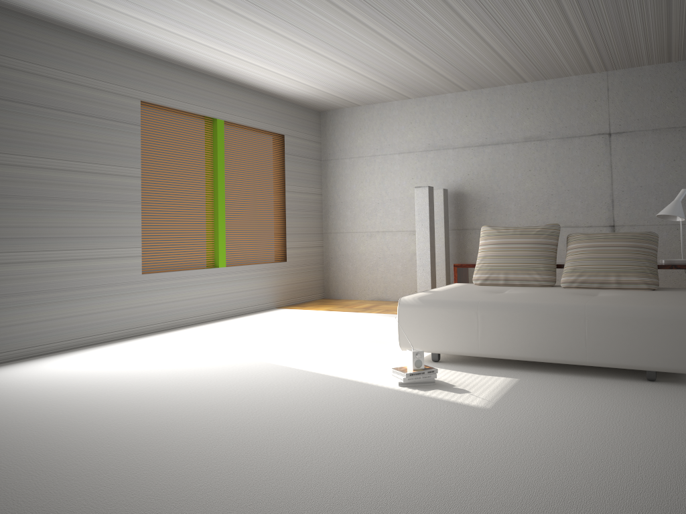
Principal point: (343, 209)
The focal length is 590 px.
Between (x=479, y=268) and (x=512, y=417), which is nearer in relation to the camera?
(x=512, y=417)

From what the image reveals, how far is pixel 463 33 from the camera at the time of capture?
20.5ft

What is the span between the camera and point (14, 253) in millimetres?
5255

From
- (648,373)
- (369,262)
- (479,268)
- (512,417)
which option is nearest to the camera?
(512,417)

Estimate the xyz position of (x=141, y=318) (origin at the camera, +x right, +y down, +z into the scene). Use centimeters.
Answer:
(-221, 119, 647)

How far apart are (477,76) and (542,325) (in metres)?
4.51

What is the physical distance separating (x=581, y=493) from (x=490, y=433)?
0.75 metres

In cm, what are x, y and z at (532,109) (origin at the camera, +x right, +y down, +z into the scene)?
(266, -141, 830)

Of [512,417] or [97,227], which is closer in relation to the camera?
[512,417]

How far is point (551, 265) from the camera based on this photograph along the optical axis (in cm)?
562

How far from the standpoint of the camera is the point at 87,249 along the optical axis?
591cm

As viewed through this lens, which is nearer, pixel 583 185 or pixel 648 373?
pixel 648 373

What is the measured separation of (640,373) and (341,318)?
3857 millimetres

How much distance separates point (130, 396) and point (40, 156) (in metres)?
2.72

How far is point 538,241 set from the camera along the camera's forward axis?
577 cm

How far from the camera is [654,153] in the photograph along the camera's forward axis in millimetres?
7549

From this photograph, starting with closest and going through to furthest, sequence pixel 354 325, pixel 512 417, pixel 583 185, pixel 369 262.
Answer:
pixel 512 417 < pixel 354 325 < pixel 583 185 < pixel 369 262

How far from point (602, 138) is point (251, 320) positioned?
5169mm

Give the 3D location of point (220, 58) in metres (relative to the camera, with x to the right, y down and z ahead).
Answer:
(-1.43, -1.77, 6.92)

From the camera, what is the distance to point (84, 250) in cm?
588

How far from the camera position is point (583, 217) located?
26.1ft

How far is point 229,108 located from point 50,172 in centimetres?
282

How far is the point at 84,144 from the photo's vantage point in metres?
5.93
